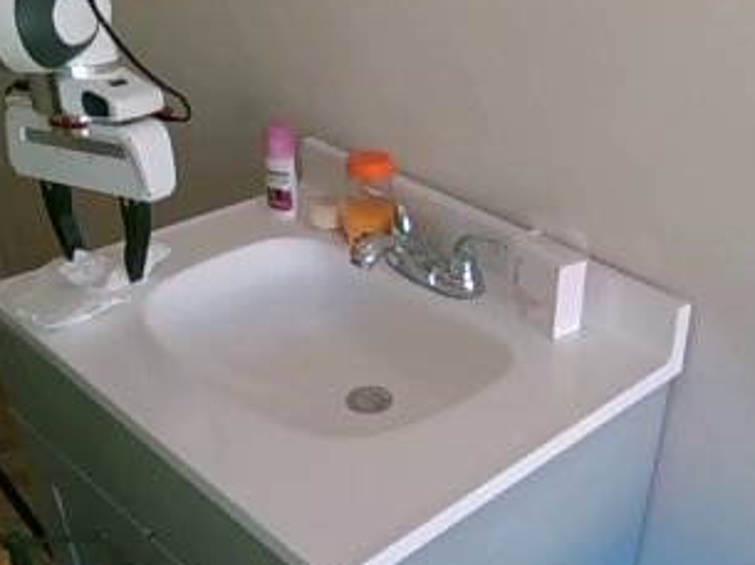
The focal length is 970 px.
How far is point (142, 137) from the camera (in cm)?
93.6
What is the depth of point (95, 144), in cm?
96.6
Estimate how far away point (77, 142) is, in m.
0.976
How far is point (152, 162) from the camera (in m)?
0.948
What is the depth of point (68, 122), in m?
0.954
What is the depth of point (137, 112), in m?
0.931
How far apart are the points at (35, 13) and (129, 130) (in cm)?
13.8
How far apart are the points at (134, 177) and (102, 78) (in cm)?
9.6
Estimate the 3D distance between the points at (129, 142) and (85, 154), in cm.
7.4
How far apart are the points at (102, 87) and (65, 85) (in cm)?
3.3
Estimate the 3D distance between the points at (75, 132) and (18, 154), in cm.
9.6
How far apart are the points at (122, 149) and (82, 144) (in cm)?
5.4
